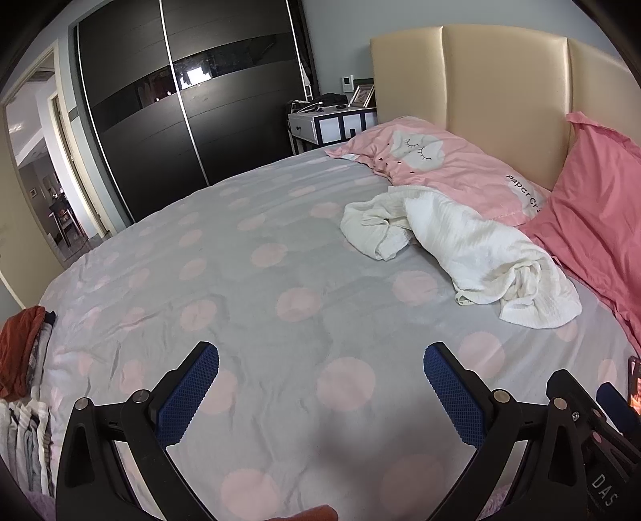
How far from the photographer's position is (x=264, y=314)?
0.38m

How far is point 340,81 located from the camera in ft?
4.22

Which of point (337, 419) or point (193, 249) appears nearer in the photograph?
point (337, 419)

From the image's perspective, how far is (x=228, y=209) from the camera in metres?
0.68

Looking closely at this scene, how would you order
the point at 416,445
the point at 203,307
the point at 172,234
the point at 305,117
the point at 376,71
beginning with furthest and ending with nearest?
the point at 305,117 → the point at 376,71 → the point at 172,234 → the point at 203,307 → the point at 416,445

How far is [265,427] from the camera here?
247 millimetres

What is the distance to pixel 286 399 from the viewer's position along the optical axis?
27.1 cm

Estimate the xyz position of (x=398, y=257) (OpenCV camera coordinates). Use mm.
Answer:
(139, -26, 425)

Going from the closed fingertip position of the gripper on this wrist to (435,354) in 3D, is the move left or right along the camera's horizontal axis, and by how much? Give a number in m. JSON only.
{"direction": "right", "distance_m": 0.051}

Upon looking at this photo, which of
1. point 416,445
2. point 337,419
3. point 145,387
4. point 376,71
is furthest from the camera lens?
point 376,71

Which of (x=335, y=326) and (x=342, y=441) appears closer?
(x=342, y=441)

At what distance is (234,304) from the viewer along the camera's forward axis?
399mm

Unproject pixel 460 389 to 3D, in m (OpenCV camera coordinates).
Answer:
(0.051, 0.043, 0.073)

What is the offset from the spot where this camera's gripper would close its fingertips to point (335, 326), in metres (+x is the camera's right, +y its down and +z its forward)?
(0.021, 0.042, 0.211)

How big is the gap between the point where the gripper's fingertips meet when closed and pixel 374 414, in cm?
18.0

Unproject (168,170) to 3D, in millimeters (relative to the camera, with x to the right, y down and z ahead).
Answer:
(-1115, -748, 1465)

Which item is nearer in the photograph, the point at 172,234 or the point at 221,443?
the point at 221,443

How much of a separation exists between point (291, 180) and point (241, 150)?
1.16m

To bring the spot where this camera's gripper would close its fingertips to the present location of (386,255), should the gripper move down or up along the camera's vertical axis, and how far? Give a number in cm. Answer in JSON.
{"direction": "up", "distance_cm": 6.3}

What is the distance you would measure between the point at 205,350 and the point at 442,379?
0.10m

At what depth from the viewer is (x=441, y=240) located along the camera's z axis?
1.153 feet

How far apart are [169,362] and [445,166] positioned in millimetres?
775

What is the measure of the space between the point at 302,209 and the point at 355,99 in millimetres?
1039

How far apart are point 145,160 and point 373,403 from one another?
197.5cm

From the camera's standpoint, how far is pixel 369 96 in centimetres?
105.3

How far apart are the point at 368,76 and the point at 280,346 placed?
1.44m

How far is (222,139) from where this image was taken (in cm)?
150.2
